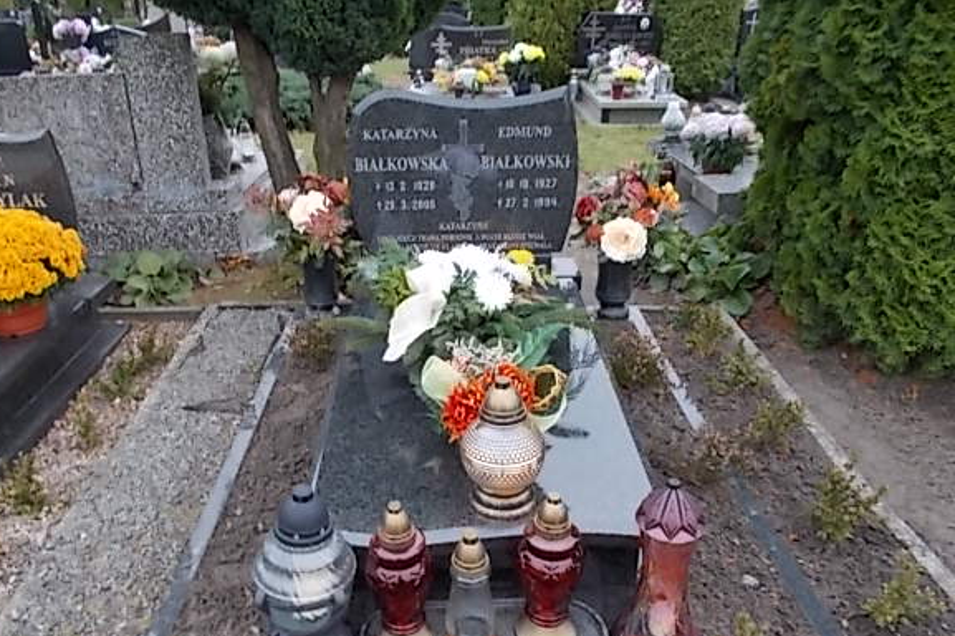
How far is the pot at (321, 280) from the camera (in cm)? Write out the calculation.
Opposite edges: (318, 258), (321, 311)
Physical size ≈ 20.9 cm
Apparent size = sqrt((321 - 318)^2 + (311 - 258)^2) = 53 px
Focal length ≈ 790 px
Distance from the camera = focal length * physical size / apparent size = 790 * 20.9 / 53 = 311.5 cm
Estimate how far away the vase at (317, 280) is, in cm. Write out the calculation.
Opposite edges: (318, 258), (321, 311)
Physical size ≈ 20.9 cm
Apparent size = sqrt((321 - 318)^2 + (311 - 258)^2) = 53 px
Distance from the camera = focal length * physical size / apparent size = 790 * 20.9 / 53 = 311.5 cm
